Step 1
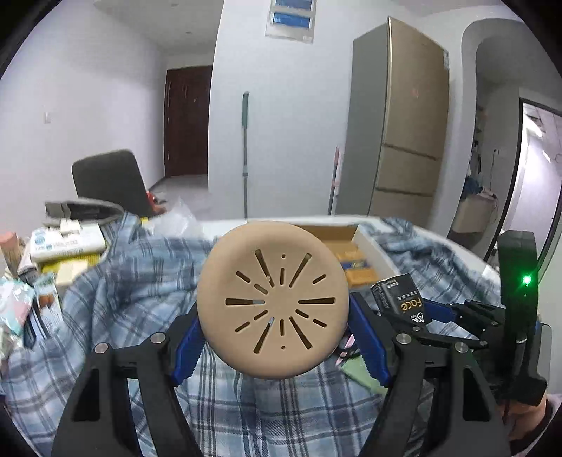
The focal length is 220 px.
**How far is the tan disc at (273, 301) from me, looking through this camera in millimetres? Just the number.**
96

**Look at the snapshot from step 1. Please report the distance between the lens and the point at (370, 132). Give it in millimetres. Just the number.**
1062

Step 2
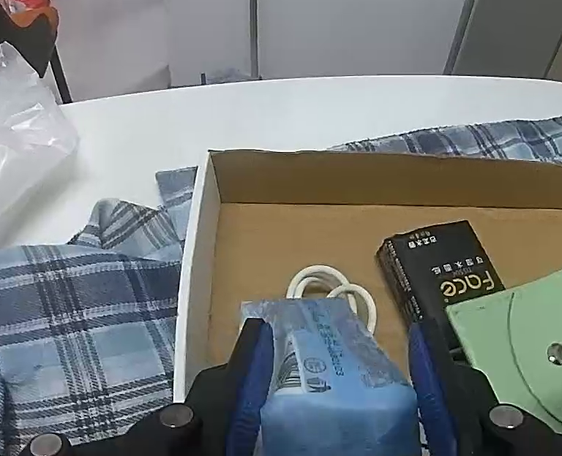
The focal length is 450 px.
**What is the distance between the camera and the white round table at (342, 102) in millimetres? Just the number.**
317

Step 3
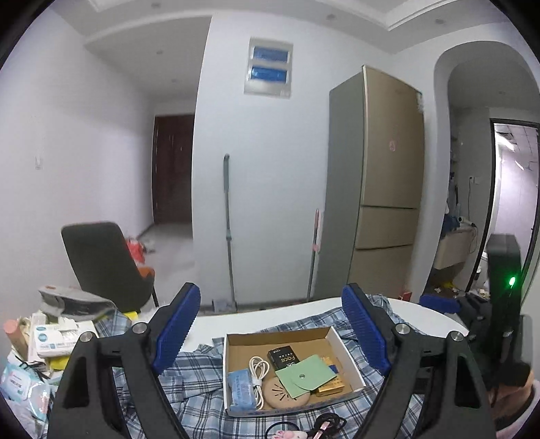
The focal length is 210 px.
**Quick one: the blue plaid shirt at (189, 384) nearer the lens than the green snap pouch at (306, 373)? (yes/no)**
Yes.

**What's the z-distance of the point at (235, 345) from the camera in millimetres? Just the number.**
391

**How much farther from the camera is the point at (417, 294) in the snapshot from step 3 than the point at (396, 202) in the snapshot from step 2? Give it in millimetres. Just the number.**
1218

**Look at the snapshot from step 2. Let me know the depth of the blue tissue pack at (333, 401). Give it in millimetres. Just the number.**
104

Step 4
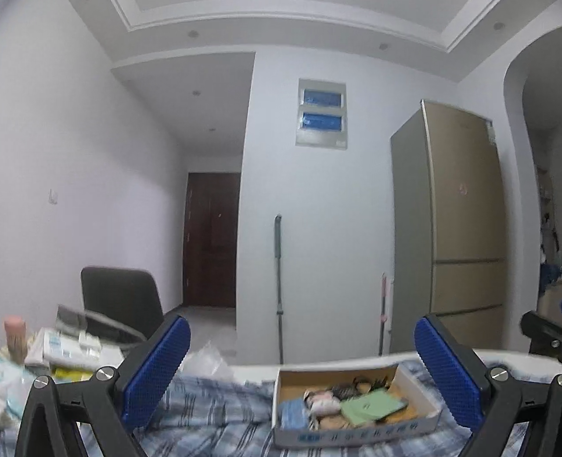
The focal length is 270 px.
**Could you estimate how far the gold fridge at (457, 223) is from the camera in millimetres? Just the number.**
1071

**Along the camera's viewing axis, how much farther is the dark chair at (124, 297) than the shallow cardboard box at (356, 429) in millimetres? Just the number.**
607

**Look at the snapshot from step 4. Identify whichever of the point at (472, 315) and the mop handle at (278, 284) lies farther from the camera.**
mop handle at (278, 284)

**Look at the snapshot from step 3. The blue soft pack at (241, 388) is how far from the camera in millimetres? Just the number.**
258

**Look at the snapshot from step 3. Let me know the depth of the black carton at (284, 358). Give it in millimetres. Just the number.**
348

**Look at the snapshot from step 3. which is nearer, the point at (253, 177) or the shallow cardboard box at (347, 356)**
shallow cardboard box at (347, 356)

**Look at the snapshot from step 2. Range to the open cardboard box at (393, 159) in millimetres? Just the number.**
215

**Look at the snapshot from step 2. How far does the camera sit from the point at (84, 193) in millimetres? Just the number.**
255

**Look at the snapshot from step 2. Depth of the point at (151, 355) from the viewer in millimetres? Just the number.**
183

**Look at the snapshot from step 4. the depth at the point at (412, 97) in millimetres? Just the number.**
1662

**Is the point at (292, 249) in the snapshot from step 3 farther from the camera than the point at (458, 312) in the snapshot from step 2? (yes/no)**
Yes.

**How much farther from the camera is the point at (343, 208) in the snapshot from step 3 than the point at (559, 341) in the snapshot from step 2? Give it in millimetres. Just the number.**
1103

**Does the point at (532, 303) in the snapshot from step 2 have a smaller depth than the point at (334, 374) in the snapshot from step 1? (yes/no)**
Yes.

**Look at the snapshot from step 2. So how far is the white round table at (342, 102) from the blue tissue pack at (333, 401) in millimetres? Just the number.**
253

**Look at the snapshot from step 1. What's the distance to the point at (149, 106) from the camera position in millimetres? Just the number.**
2432

